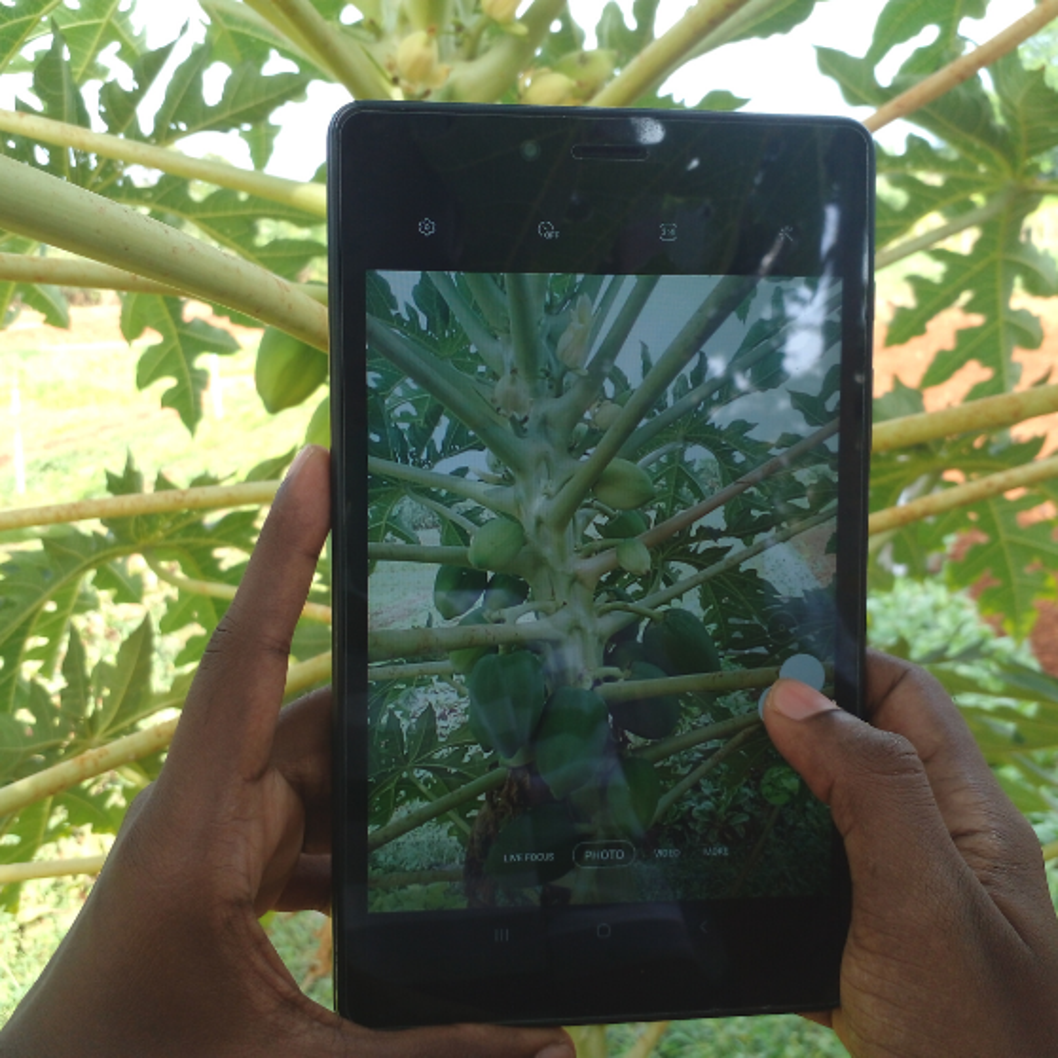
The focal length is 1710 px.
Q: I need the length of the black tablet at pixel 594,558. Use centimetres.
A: 21.0 centimeters.
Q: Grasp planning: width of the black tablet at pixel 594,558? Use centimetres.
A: 12.1 centimeters.
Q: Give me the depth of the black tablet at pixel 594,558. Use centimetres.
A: 39.6 centimeters.
